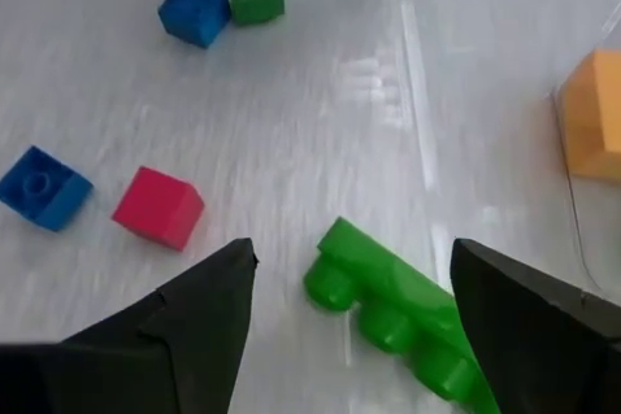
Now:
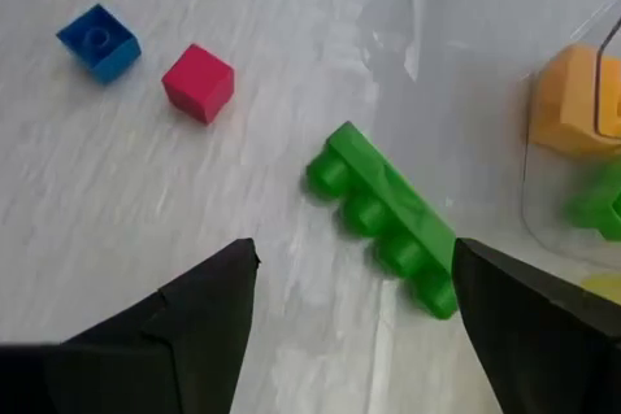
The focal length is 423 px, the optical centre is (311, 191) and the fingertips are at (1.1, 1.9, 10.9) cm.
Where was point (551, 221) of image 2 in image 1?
out of view
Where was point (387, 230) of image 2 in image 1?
[417, 344]
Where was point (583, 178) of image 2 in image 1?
out of view
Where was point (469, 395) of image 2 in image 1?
out of view
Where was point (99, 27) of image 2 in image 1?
[37, 172]
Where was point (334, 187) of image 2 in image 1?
[338, 302]
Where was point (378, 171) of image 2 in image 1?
[387, 272]
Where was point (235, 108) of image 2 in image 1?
[209, 221]
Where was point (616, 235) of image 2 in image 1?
out of view
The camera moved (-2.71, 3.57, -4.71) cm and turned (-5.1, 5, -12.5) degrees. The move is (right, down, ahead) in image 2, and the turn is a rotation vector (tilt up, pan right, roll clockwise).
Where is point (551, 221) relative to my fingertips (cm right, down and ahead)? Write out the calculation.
In image 1: out of view, so can't triangulate
Depth by eye ≈ 29.1 cm
Right of the camera ≈ 16.7 cm
Down from the camera ≈ 2.1 cm
Offset = (right, down, depth) - fingertips = (16.7, 2.1, 29.1) - (1.1, 1.9, 10.9) = (15.6, 0.2, 18.2) cm
Would closing now pinch that exact spot? no
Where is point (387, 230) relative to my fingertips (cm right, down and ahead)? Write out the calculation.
In image 1: (417, 344)
Lens distortion: small
Without the rotation = (417, 344) rotated by (5.1, -5, 12.5) degrees = (346, 315)
Shift in y = 315 - 230 = 85 px
Pixels from centre = 315 - 191 = 124 px
Depth = (focal length × move down - pixels from centre × move ahead) / shift = (423 × 3.57 - 124 × (-4.71)) / 85 = (1510.11 - (-584.04)) / 85 = 2094.15 / 85 = 24.6 cm
Right of the camera = (x - centre x) × depth / focal length = (387 - 311) × 24.6 / 423 = 4.4 cm
Down from the camera = (y - centre y) × depth / focal length = (230 - 191) × 24.6 / 423 = 2.3 cm
Offset = (right, down, depth) - fingertips = (4.4, 2.3, 24.6) - (1.1, 1.9, 10.9) = (3.3, 0.4, 13.7) cm
Would closing now pinch that exact spot? no
